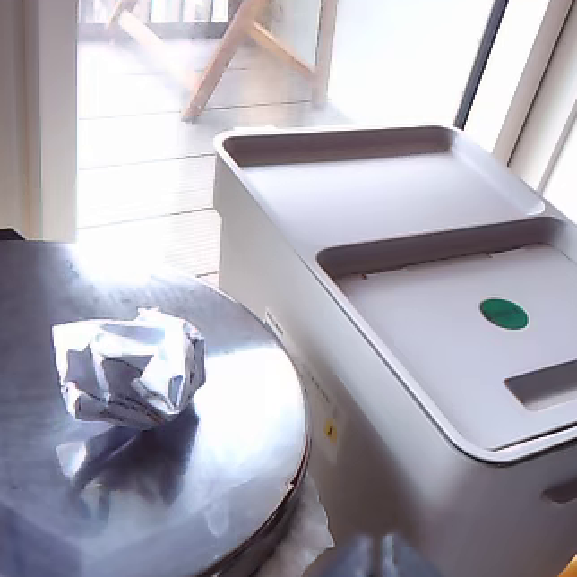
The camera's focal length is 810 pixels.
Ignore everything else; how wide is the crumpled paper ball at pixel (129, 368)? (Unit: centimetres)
7.7 cm
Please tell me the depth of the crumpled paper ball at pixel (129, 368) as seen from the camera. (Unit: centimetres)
40.6 cm
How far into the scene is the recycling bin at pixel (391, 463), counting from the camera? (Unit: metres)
0.503 m
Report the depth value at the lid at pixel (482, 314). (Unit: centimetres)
57.5 cm
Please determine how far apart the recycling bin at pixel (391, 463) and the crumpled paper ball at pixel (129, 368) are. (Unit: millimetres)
176 mm
